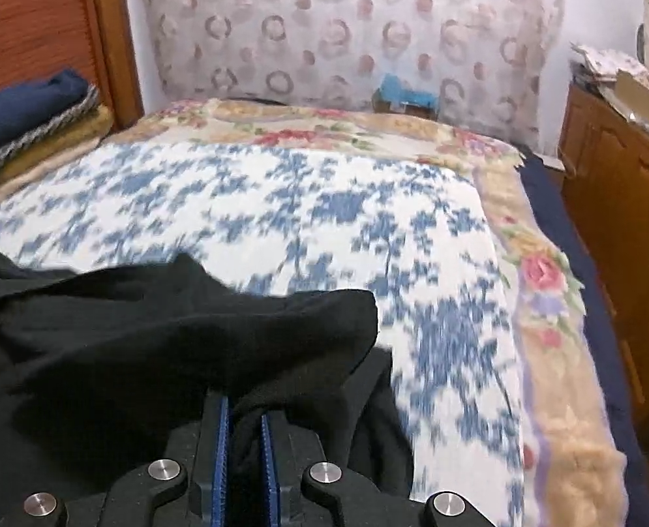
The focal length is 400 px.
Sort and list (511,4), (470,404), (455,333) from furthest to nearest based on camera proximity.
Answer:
(511,4)
(455,333)
(470,404)

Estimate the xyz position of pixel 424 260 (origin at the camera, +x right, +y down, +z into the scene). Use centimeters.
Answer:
(8.0, -0.3, 31.3)

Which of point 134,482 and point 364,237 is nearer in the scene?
point 134,482

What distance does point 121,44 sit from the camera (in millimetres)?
1840

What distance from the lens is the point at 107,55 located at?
122.5 cm

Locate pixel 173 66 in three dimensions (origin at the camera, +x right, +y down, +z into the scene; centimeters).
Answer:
(-84.2, -120.6, 210.2)

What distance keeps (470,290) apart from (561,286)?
59.7 centimetres

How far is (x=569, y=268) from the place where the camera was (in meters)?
0.792

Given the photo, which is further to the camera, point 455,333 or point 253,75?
point 253,75

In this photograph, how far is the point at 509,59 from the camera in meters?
1.720

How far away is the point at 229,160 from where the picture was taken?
0.448 metres

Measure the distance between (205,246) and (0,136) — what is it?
0.339 metres

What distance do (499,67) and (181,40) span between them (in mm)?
1750

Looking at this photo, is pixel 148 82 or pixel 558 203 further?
pixel 148 82

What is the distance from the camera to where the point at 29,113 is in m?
0.391

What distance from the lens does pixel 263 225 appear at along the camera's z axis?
341mm

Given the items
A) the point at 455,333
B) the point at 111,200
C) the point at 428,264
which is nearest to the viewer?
the point at 455,333

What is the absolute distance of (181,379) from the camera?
0.112m

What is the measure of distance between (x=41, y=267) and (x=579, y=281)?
0.938 metres

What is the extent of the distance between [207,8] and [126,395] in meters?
2.346

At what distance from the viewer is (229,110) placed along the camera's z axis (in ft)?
4.749

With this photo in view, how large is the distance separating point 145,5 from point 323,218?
234.5 centimetres

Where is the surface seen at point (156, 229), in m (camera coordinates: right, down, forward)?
(-0.146, -0.031, 0.332)
